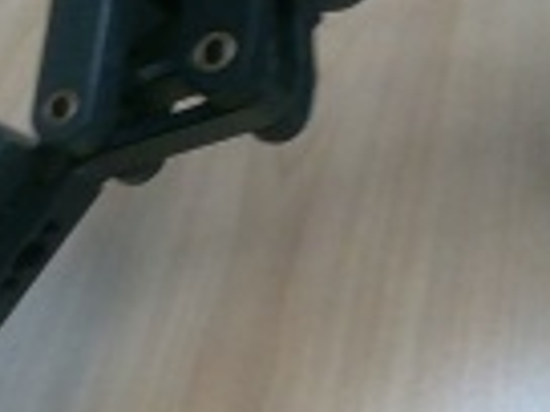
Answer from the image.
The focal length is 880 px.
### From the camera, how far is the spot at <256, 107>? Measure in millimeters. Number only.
117

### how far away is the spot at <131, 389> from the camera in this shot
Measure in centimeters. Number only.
24.9

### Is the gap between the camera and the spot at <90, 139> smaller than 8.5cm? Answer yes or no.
No

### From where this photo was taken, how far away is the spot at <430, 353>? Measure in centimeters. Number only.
26.4

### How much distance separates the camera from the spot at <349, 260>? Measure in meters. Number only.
0.283

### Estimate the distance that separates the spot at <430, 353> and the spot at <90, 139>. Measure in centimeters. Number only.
17.1

